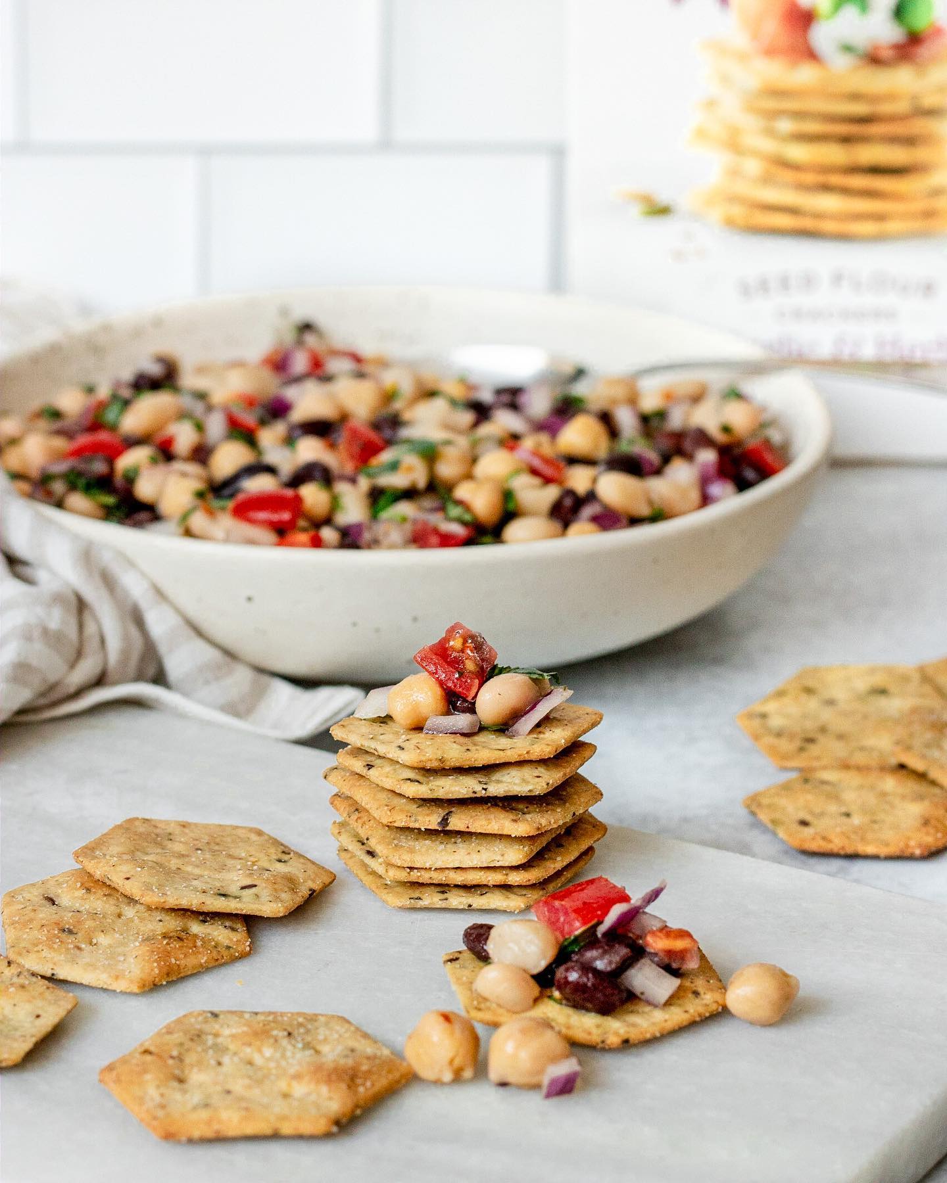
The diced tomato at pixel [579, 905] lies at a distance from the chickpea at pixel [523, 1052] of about 3 centimeters.
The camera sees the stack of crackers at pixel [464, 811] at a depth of 35 centimeters.
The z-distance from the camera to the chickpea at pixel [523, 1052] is 31 centimeters.
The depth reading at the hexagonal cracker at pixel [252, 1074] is 32 centimeters.
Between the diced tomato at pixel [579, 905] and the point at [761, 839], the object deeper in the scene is the point at [761, 839].
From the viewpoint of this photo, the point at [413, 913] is 36 centimeters away.
